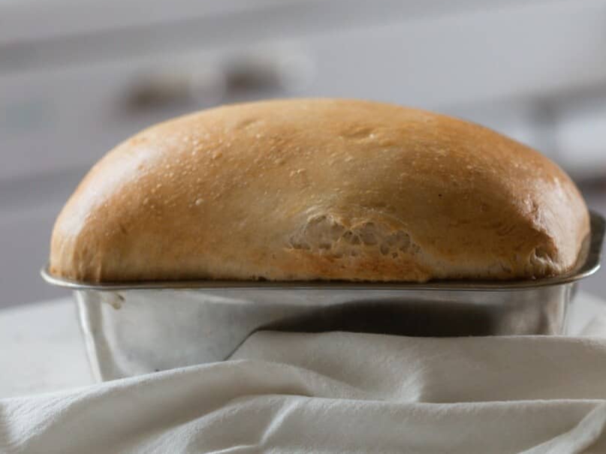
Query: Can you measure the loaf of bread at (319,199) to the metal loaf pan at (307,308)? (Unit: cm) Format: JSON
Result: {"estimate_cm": 4.6}
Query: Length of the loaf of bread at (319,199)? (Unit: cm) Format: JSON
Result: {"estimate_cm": 22.0}
